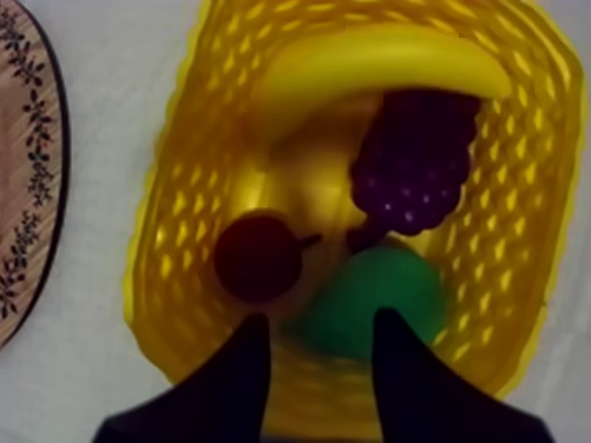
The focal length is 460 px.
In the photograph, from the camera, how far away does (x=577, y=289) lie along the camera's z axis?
28.8 cm

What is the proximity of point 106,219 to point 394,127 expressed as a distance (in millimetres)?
187

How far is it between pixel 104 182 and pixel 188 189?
0.102 m

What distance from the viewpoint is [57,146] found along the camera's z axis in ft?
0.877

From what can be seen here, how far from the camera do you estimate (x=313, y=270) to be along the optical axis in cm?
26.8

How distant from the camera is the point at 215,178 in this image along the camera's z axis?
0.231 m

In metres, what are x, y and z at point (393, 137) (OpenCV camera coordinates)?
(0.053, -0.046, 0.243)

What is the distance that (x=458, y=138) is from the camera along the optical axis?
23.6 centimetres

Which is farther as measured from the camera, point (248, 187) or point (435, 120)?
point (248, 187)

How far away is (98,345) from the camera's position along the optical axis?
0.921ft

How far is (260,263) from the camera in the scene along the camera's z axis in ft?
0.820

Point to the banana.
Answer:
[379,64]

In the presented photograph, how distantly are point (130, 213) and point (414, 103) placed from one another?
0.185m

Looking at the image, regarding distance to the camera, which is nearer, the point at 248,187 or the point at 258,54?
the point at 258,54

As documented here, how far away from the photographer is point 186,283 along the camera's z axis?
213mm

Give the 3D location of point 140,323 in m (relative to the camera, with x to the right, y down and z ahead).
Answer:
(-0.063, 0.041, 0.177)

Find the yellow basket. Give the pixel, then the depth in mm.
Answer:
(550, 177), 195 mm

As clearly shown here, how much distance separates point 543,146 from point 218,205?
0.556 feet

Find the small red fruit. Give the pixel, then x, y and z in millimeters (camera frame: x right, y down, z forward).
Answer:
(257,253), at (-21, 18, 251)

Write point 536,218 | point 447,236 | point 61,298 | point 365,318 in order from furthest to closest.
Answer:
point 61,298, point 447,236, point 365,318, point 536,218
